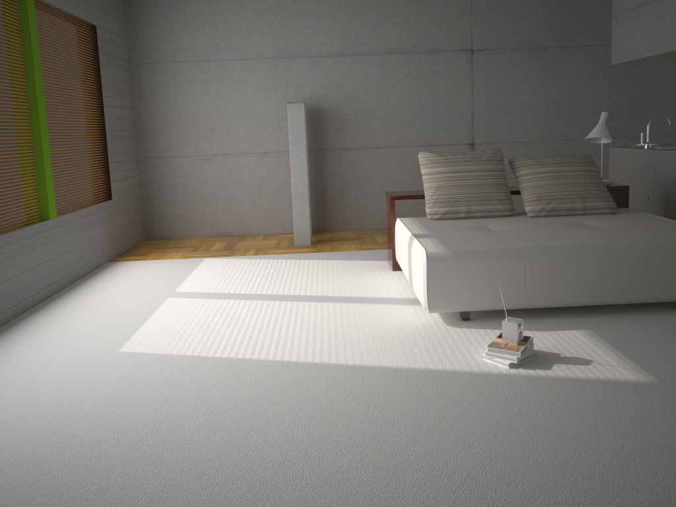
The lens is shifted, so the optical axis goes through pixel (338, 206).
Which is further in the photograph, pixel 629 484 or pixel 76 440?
pixel 76 440

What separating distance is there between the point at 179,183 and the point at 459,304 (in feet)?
16.1

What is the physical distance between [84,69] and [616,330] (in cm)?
564

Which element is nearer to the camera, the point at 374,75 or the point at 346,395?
the point at 346,395

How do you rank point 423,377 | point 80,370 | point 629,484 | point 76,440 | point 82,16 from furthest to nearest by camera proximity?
1. point 82,16
2. point 80,370
3. point 423,377
4. point 76,440
5. point 629,484

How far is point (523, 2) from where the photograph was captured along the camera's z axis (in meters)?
7.57

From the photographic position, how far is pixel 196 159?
7.73 m

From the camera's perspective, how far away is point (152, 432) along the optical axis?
8.83ft

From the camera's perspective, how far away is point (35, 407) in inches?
118

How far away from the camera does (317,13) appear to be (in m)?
7.53

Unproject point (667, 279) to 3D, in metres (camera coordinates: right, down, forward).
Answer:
(2.23, 0.49, 3.95)

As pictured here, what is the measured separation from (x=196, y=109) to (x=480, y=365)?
5.55m

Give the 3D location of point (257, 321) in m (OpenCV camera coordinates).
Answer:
(-0.58, 0.83, 4.20)

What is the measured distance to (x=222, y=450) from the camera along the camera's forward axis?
98.7 inches

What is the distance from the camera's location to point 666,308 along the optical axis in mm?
4119

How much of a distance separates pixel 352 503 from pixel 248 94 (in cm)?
620

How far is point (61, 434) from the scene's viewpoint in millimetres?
2700

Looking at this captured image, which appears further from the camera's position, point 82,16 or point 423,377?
point 82,16

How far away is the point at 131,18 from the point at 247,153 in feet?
7.41

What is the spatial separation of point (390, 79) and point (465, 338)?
468 cm

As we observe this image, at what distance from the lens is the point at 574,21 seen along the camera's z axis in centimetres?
761

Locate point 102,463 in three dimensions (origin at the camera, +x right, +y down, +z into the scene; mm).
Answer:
(-985, 1076, 2444)

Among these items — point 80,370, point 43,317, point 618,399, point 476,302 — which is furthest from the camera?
point 43,317
